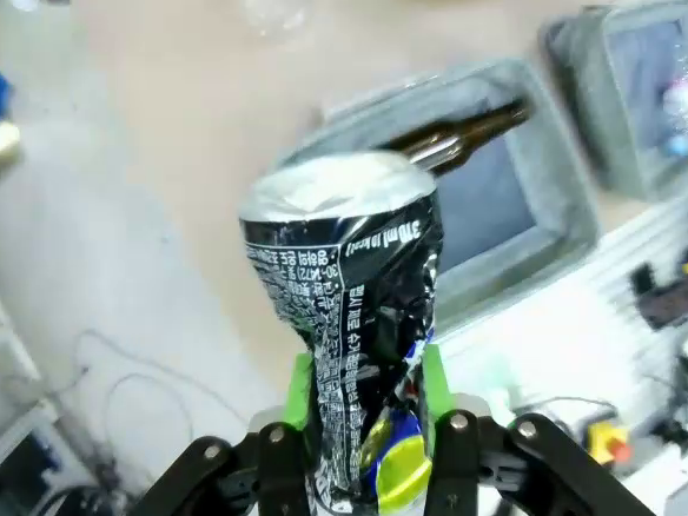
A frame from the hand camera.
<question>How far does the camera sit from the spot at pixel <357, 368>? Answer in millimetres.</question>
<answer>116 mm</answer>
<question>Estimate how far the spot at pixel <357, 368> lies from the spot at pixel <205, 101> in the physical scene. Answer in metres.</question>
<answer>0.398 m</answer>
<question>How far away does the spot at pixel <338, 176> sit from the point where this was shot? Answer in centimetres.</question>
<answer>11.1 cm</answer>
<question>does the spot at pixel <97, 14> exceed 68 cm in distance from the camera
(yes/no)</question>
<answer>No</answer>
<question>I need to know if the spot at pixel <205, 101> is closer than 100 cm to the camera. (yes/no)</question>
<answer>Yes</answer>
